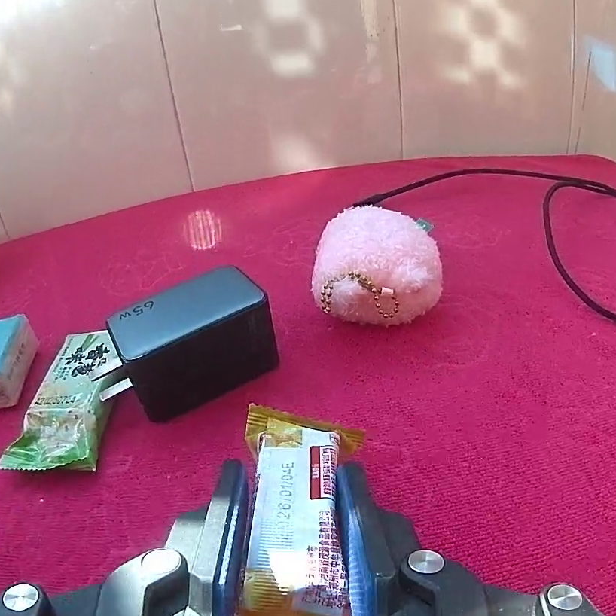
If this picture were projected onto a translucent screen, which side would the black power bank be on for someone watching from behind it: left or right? right
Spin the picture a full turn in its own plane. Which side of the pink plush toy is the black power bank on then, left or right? left
